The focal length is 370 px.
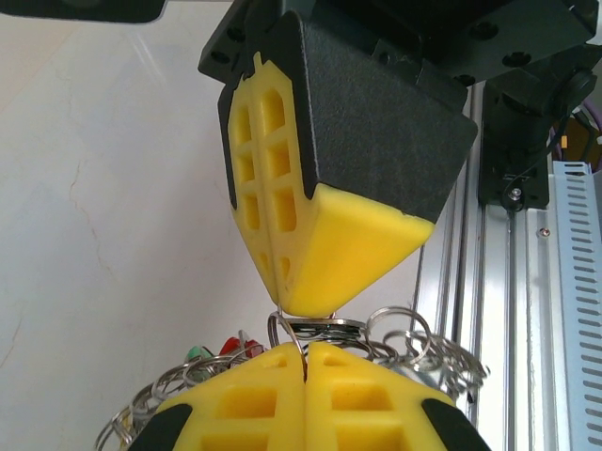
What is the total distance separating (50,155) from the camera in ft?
1.814

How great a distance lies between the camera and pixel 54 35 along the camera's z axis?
0.693m

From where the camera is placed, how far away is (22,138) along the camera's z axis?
0.582 m

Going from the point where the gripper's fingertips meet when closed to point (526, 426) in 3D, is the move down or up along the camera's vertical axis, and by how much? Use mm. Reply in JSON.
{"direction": "down", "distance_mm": 133}

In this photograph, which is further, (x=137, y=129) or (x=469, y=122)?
(x=137, y=129)

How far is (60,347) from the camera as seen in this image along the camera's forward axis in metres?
0.397

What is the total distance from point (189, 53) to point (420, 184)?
2.157ft

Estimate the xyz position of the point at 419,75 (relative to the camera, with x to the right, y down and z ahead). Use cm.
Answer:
(3.1, -3.9, 9.6)

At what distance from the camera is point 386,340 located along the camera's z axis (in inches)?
13.63

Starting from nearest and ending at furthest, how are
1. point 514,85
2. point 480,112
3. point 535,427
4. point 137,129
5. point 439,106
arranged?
1. point 439,106
2. point 535,427
3. point 514,85
4. point 480,112
5. point 137,129

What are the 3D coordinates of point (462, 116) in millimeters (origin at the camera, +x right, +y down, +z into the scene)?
(42, -28, 97)

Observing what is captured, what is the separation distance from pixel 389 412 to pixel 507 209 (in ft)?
1.329

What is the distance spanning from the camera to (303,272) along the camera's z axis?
0.087m

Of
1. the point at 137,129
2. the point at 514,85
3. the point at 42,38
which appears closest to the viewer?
the point at 514,85

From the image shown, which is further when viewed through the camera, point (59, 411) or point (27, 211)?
point (27, 211)

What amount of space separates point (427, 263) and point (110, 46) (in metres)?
0.681

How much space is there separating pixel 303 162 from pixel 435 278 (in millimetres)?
340

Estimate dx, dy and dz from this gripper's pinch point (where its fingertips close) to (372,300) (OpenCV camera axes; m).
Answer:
(0.070, 0.042, 0.284)

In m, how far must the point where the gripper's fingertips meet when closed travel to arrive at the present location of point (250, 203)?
0.047

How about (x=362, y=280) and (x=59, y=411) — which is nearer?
(x=362, y=280)

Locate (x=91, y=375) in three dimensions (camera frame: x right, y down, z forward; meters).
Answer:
(-0.216, 0.155, 0.377)

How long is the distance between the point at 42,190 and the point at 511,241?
0.606 metres

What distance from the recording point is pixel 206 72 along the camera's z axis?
135 mm

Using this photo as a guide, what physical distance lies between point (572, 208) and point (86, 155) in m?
0.634

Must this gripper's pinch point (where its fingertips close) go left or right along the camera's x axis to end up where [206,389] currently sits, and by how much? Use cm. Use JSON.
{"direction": "left", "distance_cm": 1.9}

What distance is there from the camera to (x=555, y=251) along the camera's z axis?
1.232 feet

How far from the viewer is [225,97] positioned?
114 mm
